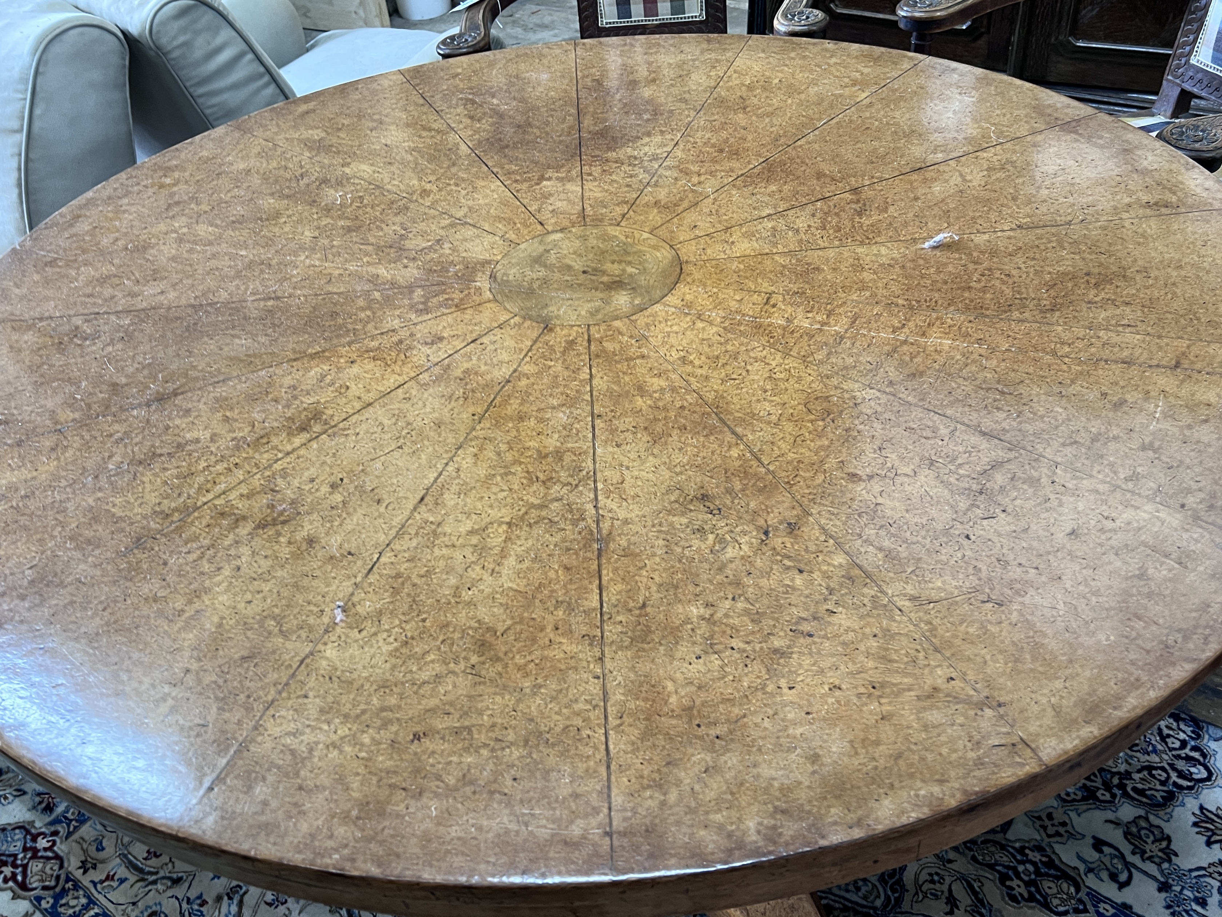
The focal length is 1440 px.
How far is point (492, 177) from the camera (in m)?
1.67
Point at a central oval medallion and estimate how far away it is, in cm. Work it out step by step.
Location: (586, 275)
Opposite edges: (490, 285), (681, 263)
Span in pixels = √((681 - 490)² + (285 - 263)²) = 192 px
True span ≈ 20.0 cm
Distance = focal length · true span / span in pixels = 1440 · 20.0 / 192 = 150.0 cm
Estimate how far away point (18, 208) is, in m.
1.86
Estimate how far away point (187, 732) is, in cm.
109.0
